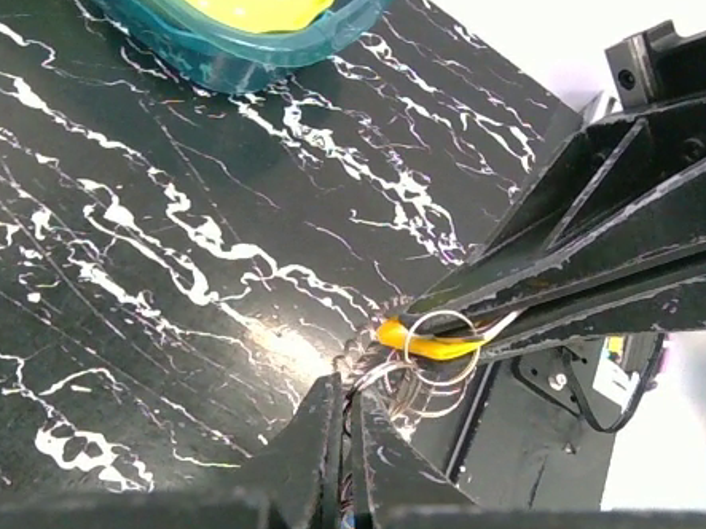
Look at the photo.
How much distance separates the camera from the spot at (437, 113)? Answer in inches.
23.8
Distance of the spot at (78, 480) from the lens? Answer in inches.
13.4
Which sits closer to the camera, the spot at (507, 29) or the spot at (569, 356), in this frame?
spot at (569, 356)
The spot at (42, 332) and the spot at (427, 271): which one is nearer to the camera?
spot at (42, 332)
